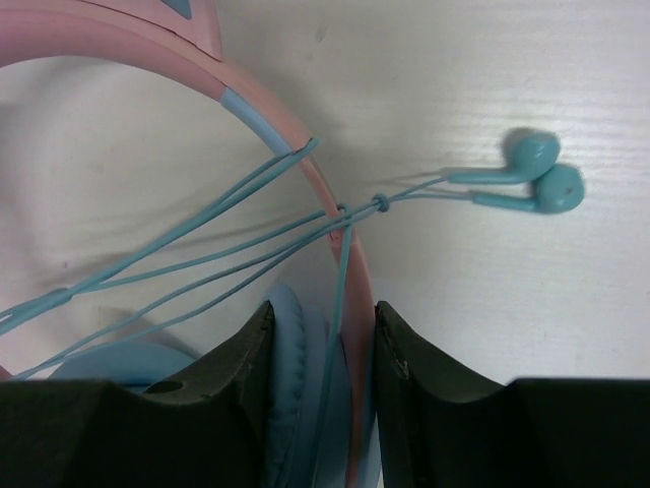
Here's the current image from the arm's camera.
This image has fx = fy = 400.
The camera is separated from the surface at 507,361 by 170 millimetres.
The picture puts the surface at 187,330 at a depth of 197 millimetres.
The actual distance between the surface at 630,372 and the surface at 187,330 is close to 197 millimetres.
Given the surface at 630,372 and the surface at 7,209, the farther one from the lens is the surface at 7,209.
